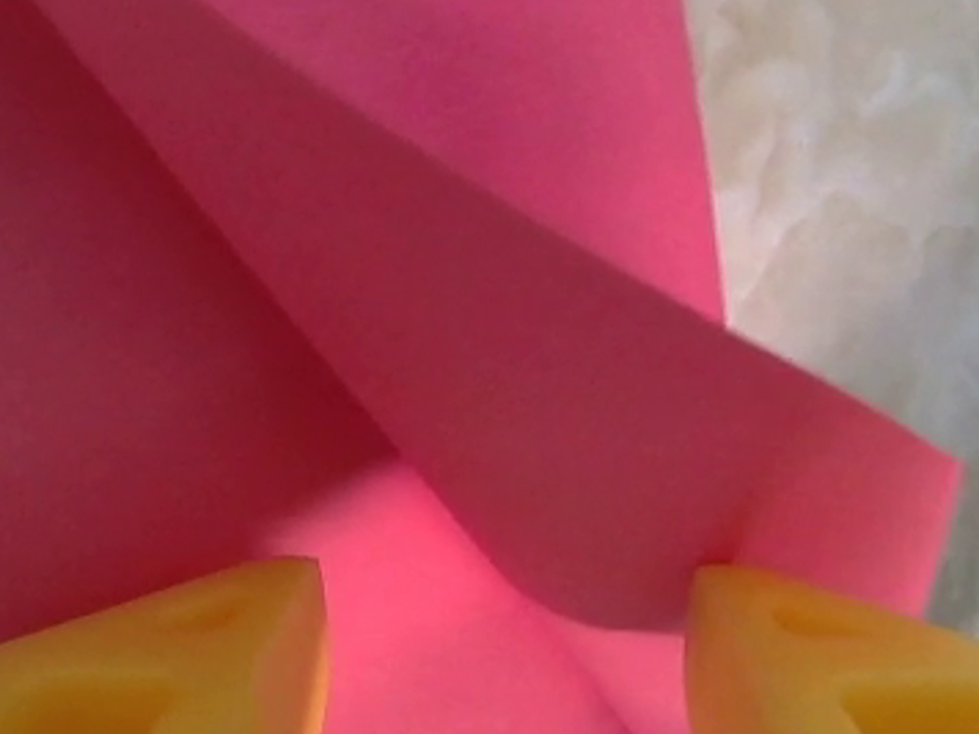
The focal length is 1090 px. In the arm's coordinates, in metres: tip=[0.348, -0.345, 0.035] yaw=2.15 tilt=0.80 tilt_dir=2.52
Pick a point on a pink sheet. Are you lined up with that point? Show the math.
Pink sheet: pixel (232, 207)
Going straight down, the gripper lands at: (400, 551)
Gap right in the image ≈ -0.017 m
Gap up in the image ≈ 0.036 m
Image right, in the arm's axes = (cos(yaw), sin(yaw)) = (cos(2.15), sin(2.15)) = (-0.547, 0.837)
Image up, in the arm's axes = (-sin(yaw), cos(yaw)) = (-0.837, -0.547)
Move = gap right × image right + gap up × image up = -0.017 × (-0.547, 0.837) + 0.036 × (-0.837, -0.547) = (-0.021, -0.034) m
Target = tip + move = (0.348, -0.345) + (-0.021, -0.034) = (0.327, -0.379) m
Length of the move = √((-0.021)² + (-0.034)²) = 0.040 m
Lined up (within 0.02 m)? 0.040 ≥ 0.02, so no
